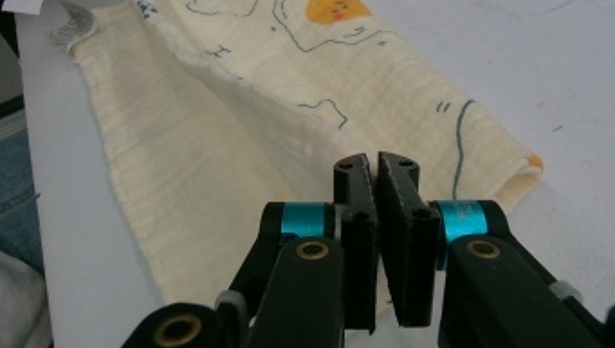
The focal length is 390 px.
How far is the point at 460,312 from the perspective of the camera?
0.213 ft

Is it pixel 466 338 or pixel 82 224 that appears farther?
pixel 82 224

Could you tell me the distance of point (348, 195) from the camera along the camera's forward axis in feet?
0.305

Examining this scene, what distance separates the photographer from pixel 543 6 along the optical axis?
20.4cm

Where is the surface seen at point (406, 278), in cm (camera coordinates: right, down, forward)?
(2.0, 2.1, 7.9)

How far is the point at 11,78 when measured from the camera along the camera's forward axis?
4.638ft

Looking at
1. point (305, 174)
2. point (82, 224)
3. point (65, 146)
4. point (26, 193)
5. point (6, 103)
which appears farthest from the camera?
point (6, 103)

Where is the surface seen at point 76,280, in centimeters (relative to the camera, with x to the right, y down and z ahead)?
(-10.1, 4.7, 17.8)

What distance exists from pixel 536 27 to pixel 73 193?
256mm

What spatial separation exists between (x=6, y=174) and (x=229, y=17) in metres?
0.236

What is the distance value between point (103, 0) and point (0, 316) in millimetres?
240

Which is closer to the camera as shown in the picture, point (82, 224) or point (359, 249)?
point (359, 249)

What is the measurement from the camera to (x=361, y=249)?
0.255 feet

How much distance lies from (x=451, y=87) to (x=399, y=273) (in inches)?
4.49

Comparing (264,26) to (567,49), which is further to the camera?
(264,26)

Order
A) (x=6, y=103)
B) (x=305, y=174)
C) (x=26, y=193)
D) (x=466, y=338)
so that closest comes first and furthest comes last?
(x=466, y=338)
(x=305, y=174)
(x=26, y=193)
(x=6, y=103)

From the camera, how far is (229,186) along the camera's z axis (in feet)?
0.608

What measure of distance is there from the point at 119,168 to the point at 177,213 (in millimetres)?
50

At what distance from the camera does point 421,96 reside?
17.3 cm

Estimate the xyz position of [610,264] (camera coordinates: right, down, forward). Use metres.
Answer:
(0.104, 0.031, 0.128)

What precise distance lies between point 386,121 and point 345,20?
2.75 inches

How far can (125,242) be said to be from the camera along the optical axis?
18.3cm

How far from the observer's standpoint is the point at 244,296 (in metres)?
0.070
